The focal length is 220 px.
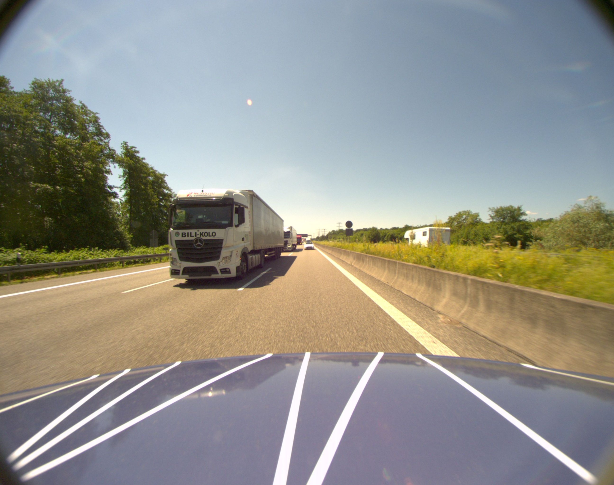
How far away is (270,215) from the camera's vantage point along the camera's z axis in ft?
50.8

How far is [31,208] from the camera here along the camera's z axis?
16773 millimetres

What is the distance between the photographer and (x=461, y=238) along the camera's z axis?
20.3 m

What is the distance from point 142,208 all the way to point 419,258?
49.1 m

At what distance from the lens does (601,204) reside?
23386mm

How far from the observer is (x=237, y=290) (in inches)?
297

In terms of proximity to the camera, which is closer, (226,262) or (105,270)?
(226,262)

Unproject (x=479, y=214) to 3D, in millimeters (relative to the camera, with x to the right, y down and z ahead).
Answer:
(53182, -9397, 66785)

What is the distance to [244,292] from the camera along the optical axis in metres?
7.27

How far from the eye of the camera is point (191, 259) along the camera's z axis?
7.88m

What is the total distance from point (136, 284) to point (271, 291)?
20.8 ft

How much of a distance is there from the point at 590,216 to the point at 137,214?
59.3 metres

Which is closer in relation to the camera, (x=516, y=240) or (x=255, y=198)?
(x=255, y=198)

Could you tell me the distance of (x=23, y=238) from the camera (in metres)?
18.4

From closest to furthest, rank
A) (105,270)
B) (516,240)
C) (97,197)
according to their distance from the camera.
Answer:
1. (105,270)
2. (97,197)
3. (516,240)

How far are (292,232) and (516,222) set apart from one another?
40.8 metres

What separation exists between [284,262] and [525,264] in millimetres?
13927

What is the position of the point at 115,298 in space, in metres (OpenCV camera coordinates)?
(-6.20, 1.71, 6.93)

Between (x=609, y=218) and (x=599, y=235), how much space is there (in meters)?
3.24

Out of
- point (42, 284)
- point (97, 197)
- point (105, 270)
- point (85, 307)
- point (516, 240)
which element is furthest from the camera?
point (516, 240)

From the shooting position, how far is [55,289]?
867cm

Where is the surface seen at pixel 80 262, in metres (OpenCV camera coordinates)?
(-13.22, 1.03, 12.51)
